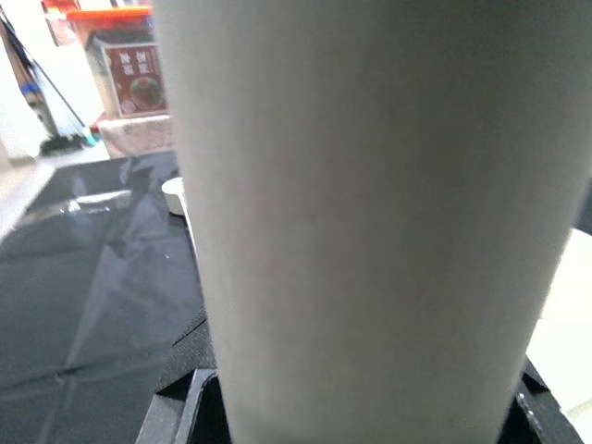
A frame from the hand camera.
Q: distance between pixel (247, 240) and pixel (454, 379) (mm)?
35 millimeters

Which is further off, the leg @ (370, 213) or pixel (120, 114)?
pixel (120, 114)

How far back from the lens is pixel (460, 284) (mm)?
44 millimeters

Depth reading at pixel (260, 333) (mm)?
53 millimeters

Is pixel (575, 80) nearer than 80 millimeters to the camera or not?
yes

